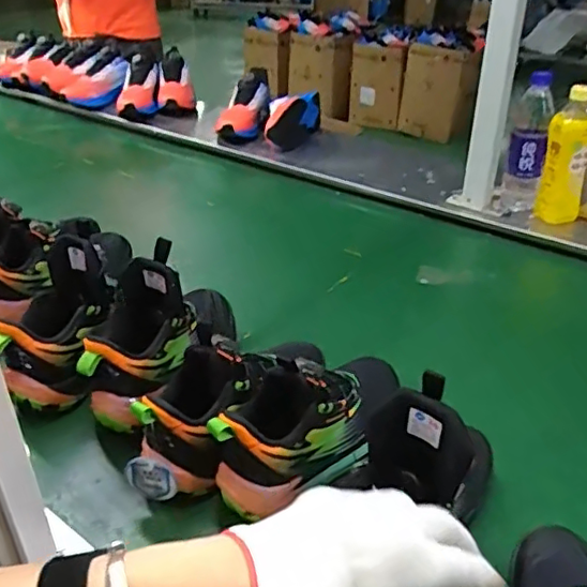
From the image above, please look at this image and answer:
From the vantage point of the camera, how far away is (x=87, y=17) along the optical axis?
1.862m

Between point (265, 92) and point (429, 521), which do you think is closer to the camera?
point (429, 521)

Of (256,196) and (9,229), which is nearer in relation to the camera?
(9,229)

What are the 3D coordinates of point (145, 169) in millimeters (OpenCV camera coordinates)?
(-327, -273, 1377)

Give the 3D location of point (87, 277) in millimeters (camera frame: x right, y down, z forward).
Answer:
(-239, -18, 724)

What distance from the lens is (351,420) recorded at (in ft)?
1.946

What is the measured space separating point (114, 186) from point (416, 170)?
24.51 inches

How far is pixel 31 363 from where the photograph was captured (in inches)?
25.50

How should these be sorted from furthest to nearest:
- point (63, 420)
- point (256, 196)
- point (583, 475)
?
point (256, 196), point (63, 420), point (583, 475)

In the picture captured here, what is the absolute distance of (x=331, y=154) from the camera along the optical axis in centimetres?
126.6

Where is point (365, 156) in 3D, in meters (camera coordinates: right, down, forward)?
(0.146, -0.276, 1.261)

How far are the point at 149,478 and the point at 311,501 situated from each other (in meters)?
0.267

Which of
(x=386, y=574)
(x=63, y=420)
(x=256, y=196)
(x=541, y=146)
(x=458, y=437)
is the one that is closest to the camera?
(x=386, y=574)

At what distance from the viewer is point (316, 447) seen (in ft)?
1.831

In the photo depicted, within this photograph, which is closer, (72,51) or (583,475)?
(583,475)

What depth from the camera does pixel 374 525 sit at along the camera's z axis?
322 millimetres

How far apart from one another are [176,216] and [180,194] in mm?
71

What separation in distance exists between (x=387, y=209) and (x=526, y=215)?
24.4 cm

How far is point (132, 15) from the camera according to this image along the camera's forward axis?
1911 millimetres

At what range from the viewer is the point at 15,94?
1776 millimetres

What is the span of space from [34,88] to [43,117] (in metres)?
0.106

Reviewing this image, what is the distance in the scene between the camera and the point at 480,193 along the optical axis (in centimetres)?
107.4

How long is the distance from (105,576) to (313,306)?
60.3 cm
